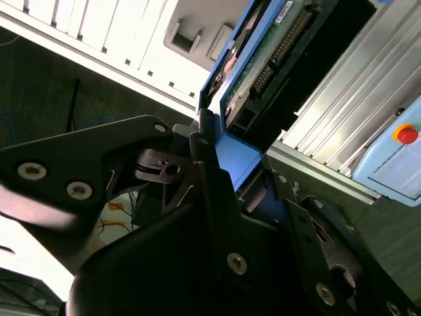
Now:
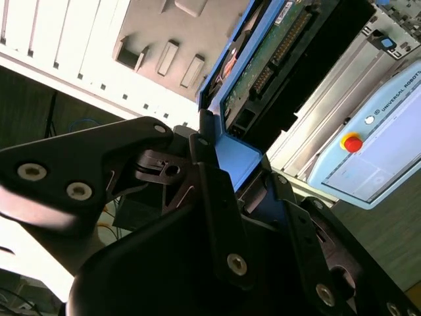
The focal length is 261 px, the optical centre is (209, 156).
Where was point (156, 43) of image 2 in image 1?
[210, 26]
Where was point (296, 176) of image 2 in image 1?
[338, 171]
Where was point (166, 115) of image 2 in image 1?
hidden
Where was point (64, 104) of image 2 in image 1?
[85, 99]
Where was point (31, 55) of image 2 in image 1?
[80, 39]
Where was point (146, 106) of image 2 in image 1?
[192, 94]
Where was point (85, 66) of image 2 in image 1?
[133, 51]
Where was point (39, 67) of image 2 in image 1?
[86, 51]
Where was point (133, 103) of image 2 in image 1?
[178, 91]
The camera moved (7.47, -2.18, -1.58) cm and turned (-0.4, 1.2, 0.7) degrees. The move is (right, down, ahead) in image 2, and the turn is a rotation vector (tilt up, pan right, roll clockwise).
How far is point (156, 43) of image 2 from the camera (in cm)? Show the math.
Same point in image 1: (210, 26)
Lens distortion: small
With the camera's turn undone = (210, 26) rotated by (0.4, -1.2, -0.7) degrees = (203, 24)
Parallax in x = 203 − 156 = 47 px
Pixels from centre = 203 − 209 = -6 px
Depth = (focal length × move right − pixels from centre × move ahead) ÷ parallax = (261 × 7.47 − (-6) × (-1.58)) ÷ 47 = (1949.67 − 9.48) ÷ 47 = 1940.19 ÷ 47 = 41.3 cm
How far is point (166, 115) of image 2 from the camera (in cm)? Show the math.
Same point in image 1: hidden, so can't triangulate
Depth by eye ≈ 49.3 cm
